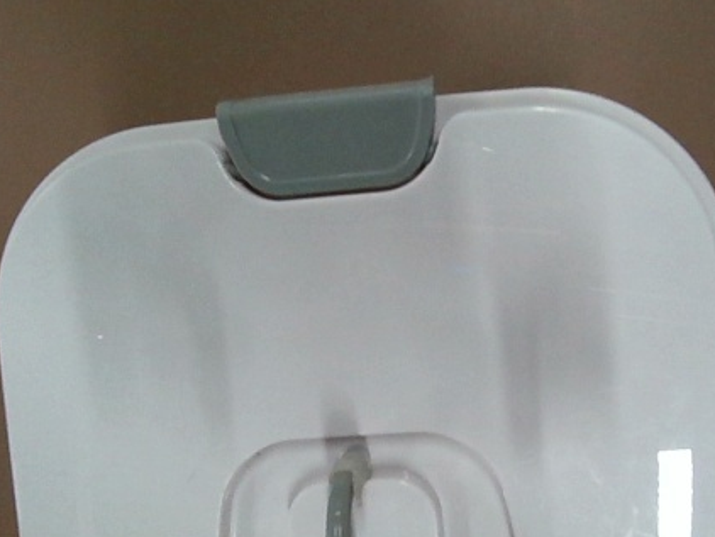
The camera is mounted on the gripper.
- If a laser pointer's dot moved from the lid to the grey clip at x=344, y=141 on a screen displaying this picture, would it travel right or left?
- Left.
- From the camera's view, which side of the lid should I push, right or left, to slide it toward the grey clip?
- Right.
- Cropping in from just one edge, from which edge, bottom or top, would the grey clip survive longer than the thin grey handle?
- Bottom.
